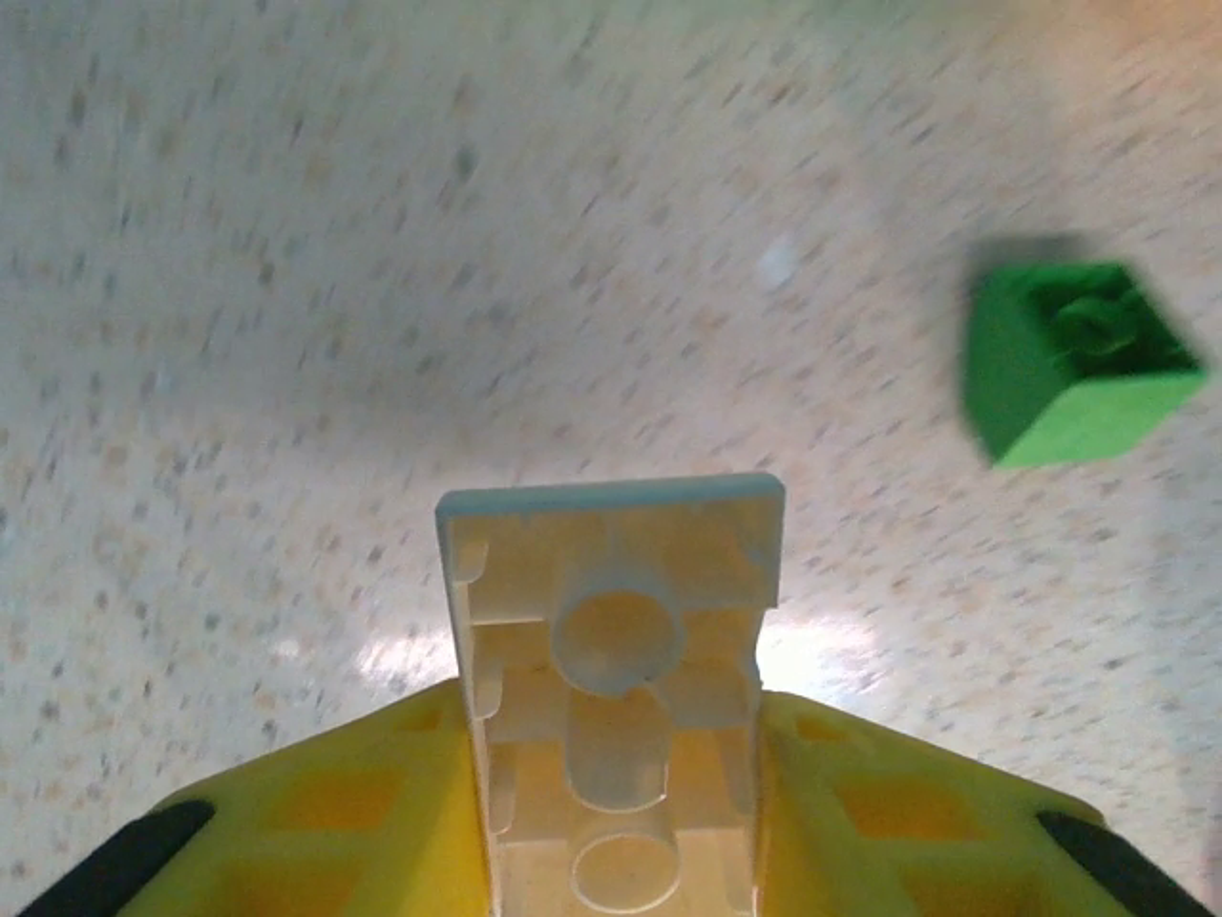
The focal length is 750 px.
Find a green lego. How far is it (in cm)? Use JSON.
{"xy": [1075, 367], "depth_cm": 13.9}
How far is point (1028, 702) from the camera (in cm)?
18.6
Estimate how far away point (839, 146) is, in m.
0.146
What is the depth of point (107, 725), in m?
0.148
